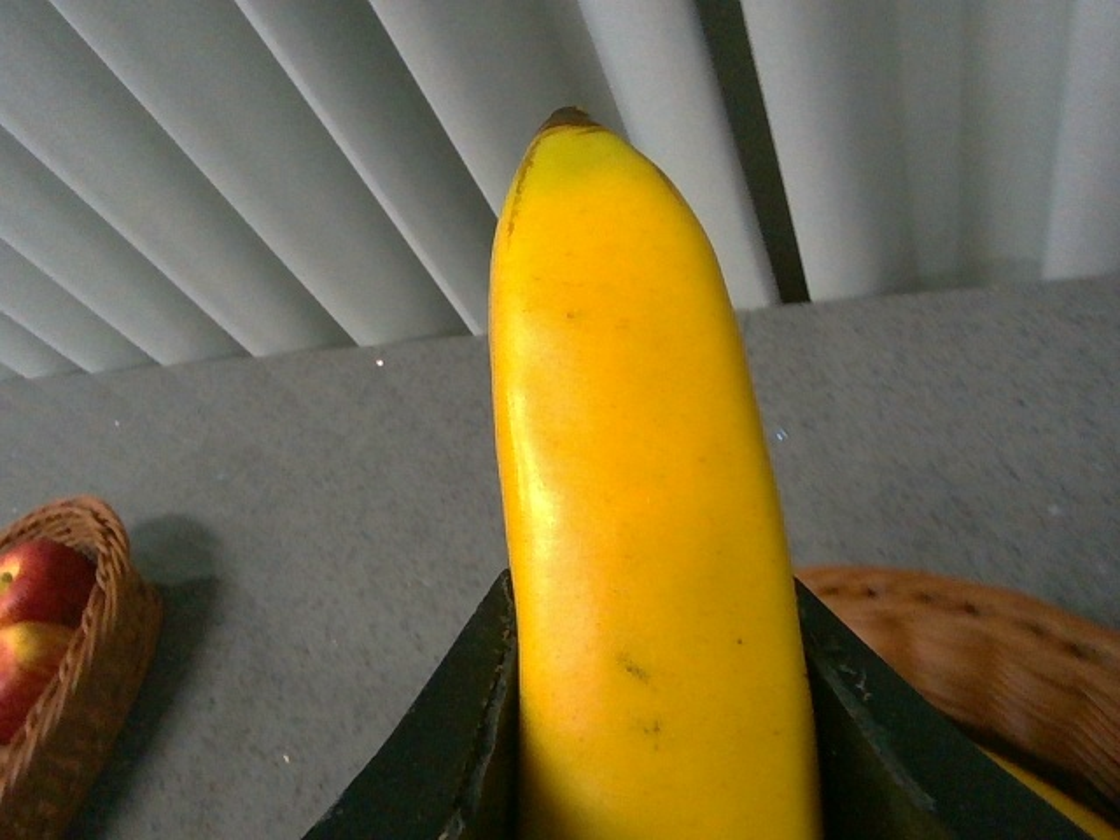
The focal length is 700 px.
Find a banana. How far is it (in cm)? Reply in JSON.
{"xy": [629, 436], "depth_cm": 7.4}
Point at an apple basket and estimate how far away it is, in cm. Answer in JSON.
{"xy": [79, 718], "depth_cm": 38.5}
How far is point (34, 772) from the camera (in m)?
0.364
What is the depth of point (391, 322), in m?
0.569
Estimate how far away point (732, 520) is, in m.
0.073
